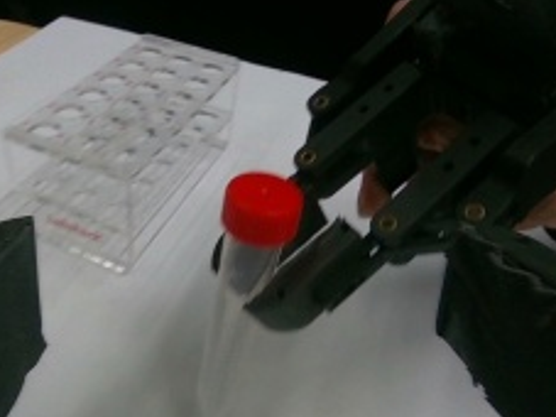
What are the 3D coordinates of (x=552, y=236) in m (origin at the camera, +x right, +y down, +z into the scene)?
(0.173, 0.019, 0.372)

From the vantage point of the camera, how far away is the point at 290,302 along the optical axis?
0.526 feet

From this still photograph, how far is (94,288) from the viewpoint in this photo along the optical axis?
29.2 cm

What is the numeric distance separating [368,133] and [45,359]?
0.19 meters

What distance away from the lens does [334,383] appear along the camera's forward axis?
27.6 centimetres

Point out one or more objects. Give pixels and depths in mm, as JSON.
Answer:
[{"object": "tube", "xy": [248, 268], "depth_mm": 150}]

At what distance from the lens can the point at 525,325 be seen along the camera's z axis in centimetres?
7.8

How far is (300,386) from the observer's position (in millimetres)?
271

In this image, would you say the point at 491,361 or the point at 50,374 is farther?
the point at 50,374

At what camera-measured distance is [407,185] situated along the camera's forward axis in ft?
0.53

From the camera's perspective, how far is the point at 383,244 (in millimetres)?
159

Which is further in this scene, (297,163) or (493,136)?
(297,163)

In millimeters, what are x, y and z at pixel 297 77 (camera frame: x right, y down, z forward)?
(17, -127, 533)

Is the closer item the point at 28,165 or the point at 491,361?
the point at 491,361

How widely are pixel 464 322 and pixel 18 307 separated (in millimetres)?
77

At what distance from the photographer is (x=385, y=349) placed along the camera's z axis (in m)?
0.30

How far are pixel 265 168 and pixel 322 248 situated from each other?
25.4cm

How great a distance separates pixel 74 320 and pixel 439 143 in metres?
0.20
